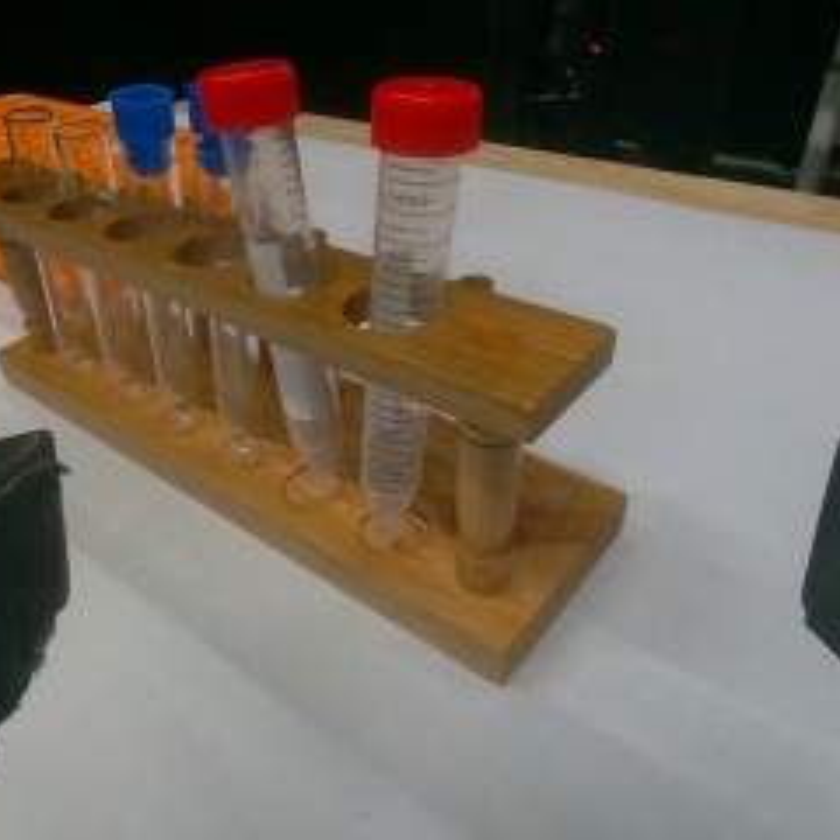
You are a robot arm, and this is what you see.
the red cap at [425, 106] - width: 2.1 centimetres
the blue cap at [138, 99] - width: 1.4 centimetres
